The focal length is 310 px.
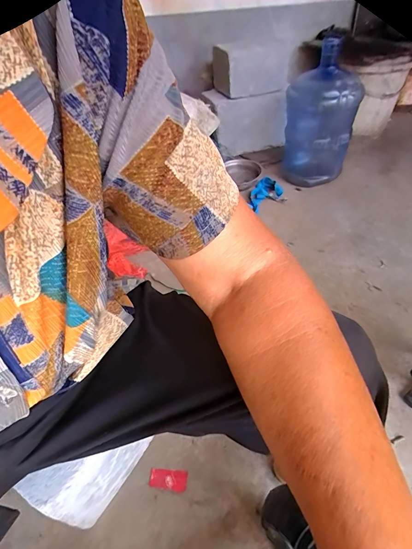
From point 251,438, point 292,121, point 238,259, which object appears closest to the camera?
point 238,259

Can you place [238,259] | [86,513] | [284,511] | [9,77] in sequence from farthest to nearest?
[86,513] → [284,511] → [238,259] → [9,77]

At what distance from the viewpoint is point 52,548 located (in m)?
0.48

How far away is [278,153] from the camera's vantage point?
50.71 inches

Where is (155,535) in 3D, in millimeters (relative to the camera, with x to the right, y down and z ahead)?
(-80, 416, 493)

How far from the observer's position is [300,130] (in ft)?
3.35

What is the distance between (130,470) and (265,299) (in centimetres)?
51.8

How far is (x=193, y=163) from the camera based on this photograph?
0.612 ft

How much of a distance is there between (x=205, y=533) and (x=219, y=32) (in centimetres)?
163.5

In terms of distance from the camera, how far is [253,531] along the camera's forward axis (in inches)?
19.36

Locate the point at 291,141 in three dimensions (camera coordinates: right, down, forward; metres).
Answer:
(0.299, -0.464, 1.076)

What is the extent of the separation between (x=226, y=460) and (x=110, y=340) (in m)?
0.40

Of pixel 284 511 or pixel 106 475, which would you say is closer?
pixel 284 511

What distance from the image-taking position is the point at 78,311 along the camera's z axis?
22.3 centimetres

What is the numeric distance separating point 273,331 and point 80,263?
130 millimetres

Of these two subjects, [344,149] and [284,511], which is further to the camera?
[344,149]

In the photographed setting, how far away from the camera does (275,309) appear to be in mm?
185

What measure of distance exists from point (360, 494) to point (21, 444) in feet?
0.94

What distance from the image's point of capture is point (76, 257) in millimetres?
200

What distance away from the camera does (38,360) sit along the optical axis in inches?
8.46

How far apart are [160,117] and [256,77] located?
123.5cm

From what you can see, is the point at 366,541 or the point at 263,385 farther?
the point at 263,385

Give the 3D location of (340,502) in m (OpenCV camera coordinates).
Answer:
(0.056, 0.095, 0.129)
